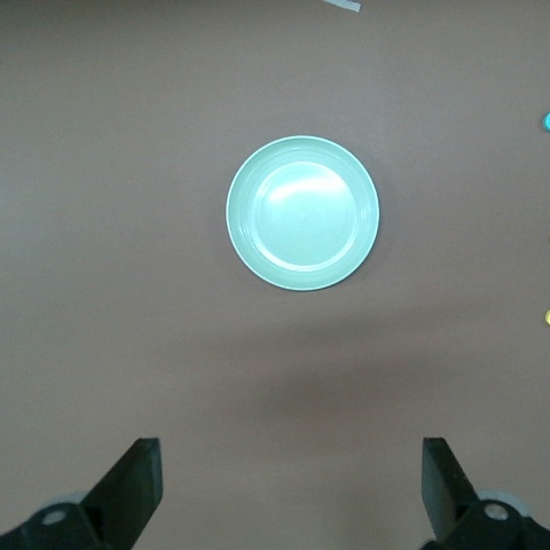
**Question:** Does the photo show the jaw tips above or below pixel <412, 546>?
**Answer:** above

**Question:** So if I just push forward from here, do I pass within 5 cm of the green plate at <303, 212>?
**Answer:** no

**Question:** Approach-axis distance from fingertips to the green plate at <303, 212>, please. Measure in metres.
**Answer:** 0.432 m

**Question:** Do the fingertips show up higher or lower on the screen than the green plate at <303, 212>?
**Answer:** lower

